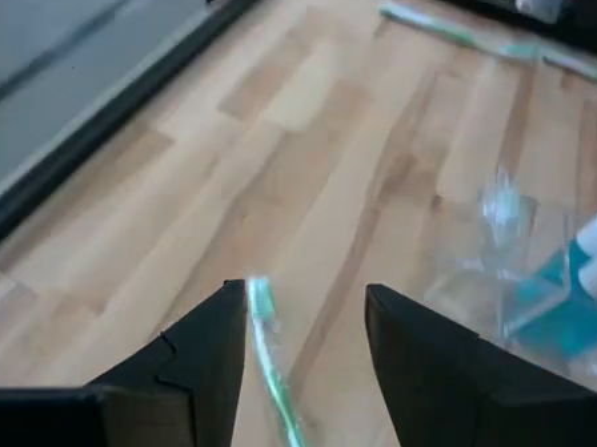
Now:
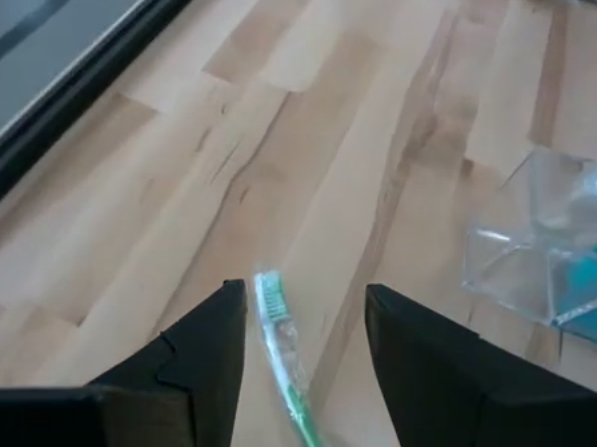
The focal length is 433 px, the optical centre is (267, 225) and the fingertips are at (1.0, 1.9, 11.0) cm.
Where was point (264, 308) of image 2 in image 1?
[255, 306]
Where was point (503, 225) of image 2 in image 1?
[463, 251]
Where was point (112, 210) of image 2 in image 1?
[132, 221]
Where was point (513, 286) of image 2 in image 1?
[470, 302]
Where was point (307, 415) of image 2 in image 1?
[285, 395]
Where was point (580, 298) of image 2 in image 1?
[522, 313]
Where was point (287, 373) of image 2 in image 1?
[270, 360]
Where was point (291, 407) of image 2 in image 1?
[272, 387]
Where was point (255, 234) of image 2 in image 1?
[252, 246]
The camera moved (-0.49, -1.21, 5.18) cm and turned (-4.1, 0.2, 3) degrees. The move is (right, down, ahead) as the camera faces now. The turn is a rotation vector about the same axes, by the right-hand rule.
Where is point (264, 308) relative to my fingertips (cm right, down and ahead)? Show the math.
Same point in image 1: (255, 306)
Lens distortion: small
Without the rotation = (255, 306) rotated by (4.1, -0.2, -3) degrees = (257, 275)
Parallax in y = 275 − 308 = -33 px
Pixels from centre = 275 − 225 = 50 px
Depth = (focal length × move down − pixels from centre × move ahead) / parallax = (433 × (-1.21) − 50 × 5.18) / (-33) = (-523.93 − 259) / (-33) = -782.93 / (-33) = 23.7 cm
Right of the camera = (x − centre x) × depth / focal length = (264 − 267) × 23.7 / 433 = -0.2 cm
Down from the camera = (y − centre y) × depth / focal length = (308 − 225) × 23.7 / 433 = 4.5 cm
From the fingertips = (right, down, depth) − fingertips = (-0.2, 4.5, 23.7) − (1.0, 1.9, 11.0) = (-1.2, 2.6, 12.7) cm
Between the fingers? no
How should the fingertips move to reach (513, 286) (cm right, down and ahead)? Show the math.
Same point in image 1: (470, 302)
Lens distortion: small
Without the rotation = (470, 302) rotated by (4.1, -0.2, -3) degrees = (469, 260)
Parallax in x = 469 − 513 = -44 px
Pixels from centre = 469 − 267 = 202 px
Depth = (focal length × move right − pixels from centre × move ahead) / parallax = (433 × (-0.49) − 202 × 5.18) / (-44) = (-212.17 − 1046.36) / (-44) = -1258.53 / (-44) = 28.6 cm
Right of the camera ≈ 16.4 cm
Down from the camera ≈ 4.1 cm
From the fingertips = (right, down, depth) − fingertips = (16.4, 4.1, 28.6) − (1.0, 1.9, 11.0) = (15.4, 2.2, 17.6) cm
Between the fingers? no
